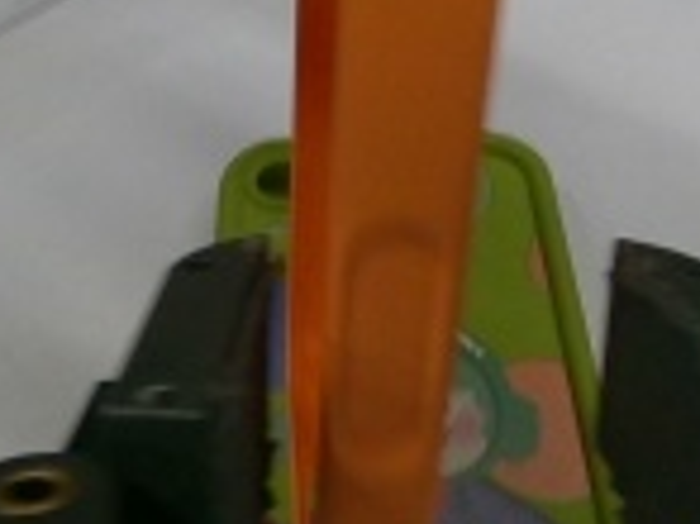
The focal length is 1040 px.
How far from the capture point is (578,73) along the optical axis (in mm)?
280

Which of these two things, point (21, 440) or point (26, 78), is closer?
point (21, 440)

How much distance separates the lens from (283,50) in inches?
11.38

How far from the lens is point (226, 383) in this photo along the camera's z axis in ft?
0.251

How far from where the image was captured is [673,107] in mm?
270

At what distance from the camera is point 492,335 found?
0.677 ft

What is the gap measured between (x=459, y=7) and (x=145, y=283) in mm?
178

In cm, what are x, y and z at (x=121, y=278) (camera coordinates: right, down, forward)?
(-5.2, 0.4, 23.3)

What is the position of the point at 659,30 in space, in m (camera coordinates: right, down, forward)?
(0.087, -0.066, 0.293)

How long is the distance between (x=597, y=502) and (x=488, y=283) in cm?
5.3

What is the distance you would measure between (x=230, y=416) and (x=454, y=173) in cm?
2.5

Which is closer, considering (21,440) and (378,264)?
(378,264)

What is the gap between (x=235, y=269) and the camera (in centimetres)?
9.5

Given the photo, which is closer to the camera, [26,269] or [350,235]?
[350,235]

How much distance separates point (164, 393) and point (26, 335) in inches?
6.25

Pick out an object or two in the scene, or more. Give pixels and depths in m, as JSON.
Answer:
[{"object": "green case", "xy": [521, 264], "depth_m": 0.219}]

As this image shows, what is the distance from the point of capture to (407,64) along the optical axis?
6.9cm

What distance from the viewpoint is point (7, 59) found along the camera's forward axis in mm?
289
